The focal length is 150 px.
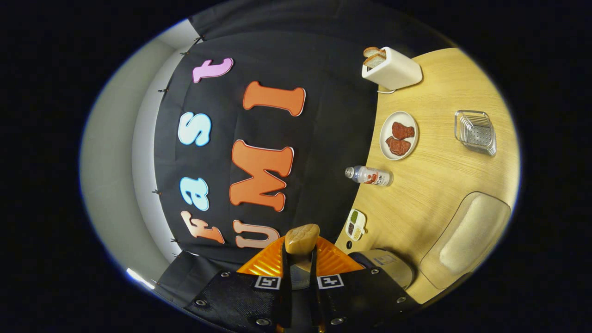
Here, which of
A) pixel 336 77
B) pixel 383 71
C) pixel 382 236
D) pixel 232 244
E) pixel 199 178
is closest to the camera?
pixel 383 71

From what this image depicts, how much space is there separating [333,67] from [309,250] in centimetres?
79.1

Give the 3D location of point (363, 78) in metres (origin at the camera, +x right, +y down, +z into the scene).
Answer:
(0.328, -0.522, 0.556)

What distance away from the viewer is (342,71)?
549mm

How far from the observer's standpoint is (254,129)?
624 mm

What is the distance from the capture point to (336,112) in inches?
24.25

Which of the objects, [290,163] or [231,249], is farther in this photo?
[231,249]

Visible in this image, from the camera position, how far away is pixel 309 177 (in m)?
0.71

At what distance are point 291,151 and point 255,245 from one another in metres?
0.72

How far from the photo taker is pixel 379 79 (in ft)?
1.26

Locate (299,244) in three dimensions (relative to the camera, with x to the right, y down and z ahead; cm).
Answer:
(0.1, 6.5, 10.2)

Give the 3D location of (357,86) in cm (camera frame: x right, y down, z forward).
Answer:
(28.7, -46.0, 57.4)

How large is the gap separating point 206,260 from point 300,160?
1172 millimetres

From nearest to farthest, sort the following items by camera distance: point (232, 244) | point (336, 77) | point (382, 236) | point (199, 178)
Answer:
point (382, 236), point (336, 77), point (199, 178), point (232, 244)

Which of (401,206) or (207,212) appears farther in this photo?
(207,212)

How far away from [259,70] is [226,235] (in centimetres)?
107.5

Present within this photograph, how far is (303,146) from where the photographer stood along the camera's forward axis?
65.9 cm

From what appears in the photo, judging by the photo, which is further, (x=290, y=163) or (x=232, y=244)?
(x=232, y=244)

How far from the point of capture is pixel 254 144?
0.64 m

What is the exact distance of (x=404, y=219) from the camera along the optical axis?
36.6cm

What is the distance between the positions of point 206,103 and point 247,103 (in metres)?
0.23

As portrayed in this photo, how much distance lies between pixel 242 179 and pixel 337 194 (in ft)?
1.60

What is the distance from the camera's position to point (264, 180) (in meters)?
0.70
